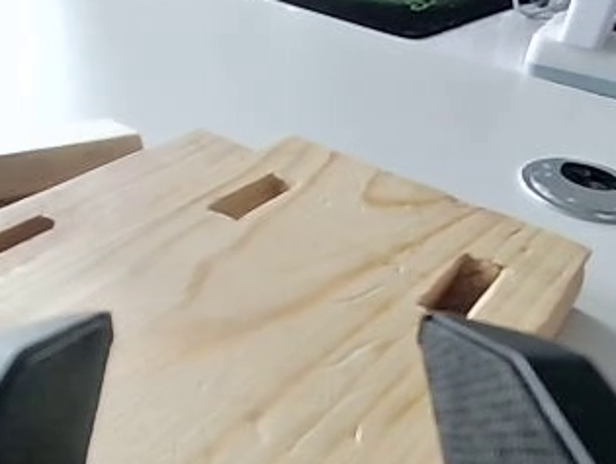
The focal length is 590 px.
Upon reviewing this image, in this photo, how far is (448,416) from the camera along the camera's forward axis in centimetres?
9.0

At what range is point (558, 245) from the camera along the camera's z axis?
0.697 ft

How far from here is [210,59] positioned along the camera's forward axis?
0.42 metres

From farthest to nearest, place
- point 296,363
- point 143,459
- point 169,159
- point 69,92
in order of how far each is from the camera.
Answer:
point 69,92, point 169,159, point 296,363, point 143,459

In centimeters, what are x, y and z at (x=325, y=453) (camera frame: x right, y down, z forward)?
(0.4, 5.0, 13.0)

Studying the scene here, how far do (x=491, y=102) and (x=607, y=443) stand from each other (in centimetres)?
35.4

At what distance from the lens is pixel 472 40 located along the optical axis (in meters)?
0.52

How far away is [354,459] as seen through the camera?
5.10 inches

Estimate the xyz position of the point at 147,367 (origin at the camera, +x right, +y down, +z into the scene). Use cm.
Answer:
(-4.1, 3.4, 14.6)

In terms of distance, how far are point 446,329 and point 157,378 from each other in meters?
0.08

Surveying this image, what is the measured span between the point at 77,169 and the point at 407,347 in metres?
0.17

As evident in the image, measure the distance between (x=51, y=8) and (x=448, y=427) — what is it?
19.57 inches

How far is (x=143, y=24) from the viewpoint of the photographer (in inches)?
18.45

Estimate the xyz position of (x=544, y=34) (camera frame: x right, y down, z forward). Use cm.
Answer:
(15.9, -13.2, 44.4)

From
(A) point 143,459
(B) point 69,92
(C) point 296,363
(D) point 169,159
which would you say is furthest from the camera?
(B) point 69,92

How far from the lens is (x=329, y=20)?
20.73 inches

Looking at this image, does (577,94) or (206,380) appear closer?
(206,380)

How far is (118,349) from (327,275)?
0.228ft

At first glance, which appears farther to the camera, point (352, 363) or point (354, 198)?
point (354, 198)

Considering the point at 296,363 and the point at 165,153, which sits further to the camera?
the point at 165,153

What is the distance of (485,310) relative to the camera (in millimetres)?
179

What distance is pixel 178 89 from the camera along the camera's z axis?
1.220ft

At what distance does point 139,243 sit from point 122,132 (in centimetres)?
9.8
